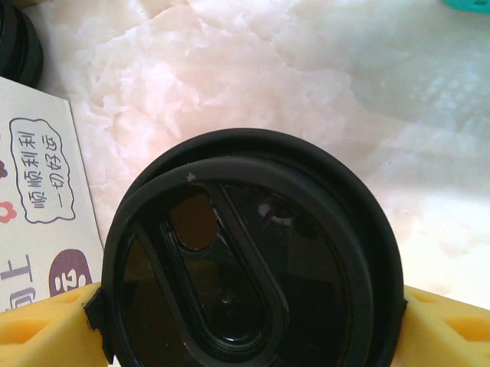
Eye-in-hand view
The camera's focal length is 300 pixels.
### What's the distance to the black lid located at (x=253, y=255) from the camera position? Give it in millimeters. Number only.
74

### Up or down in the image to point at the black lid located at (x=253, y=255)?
up

